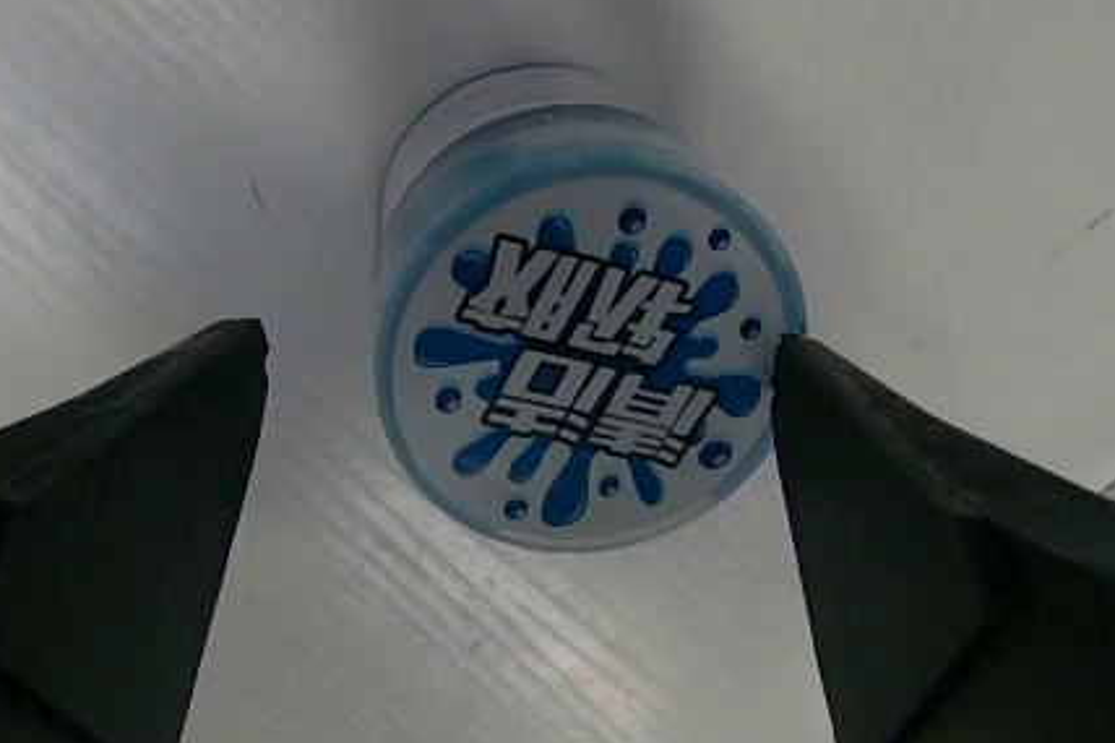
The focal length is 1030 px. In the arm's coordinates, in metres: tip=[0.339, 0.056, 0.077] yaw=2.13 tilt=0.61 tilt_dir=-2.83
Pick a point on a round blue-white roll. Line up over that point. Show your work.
Round blue-white roll: pixel (587, 361)
Spot straight below the gripper: (510, 353)
Gap right in the picture ≈ 0.011 m
Gap up in the picture ≈ 0.000 m
Picture right, in the arm's axes = (cos(yaw), sin(yaw)) = (cos(2.13), sin(2.13)) = (-0.531, 0.848)
Picture up, in the arm's axes = (-sin(yaw), cos(yaw)) = (-0.848, -0.531)
Move = gap right × picture right + gap up × picture up = 0.011 × (-0.531, 0.848) + 0.000 × (-0.848, -0.531) = (-0.006, 0.009) m
Target = tip + move = (0.339, 0.056) + (-0.006, 0.009) = (0.333, 0.065) m
Distance to move = √((-0.006)² + 0.009²) = 0.011 m
Lined up before the move (within 0.02 m)? 0.011 < 0.02, so yes
